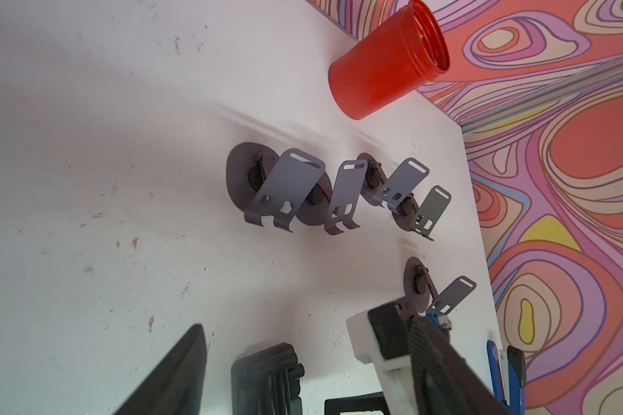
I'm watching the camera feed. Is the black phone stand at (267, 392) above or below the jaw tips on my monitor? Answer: below
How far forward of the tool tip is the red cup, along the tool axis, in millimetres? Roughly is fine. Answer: 367 millimetres
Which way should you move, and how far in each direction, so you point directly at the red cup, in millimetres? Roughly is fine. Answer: right 127 millimetres, up 45 millimetres
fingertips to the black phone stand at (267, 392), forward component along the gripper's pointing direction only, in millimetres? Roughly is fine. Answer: 87 millimetres
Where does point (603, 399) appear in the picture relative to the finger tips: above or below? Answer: below
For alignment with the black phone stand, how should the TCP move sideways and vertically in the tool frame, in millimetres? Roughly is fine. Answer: left 29 millimetres, down 191 millimetres
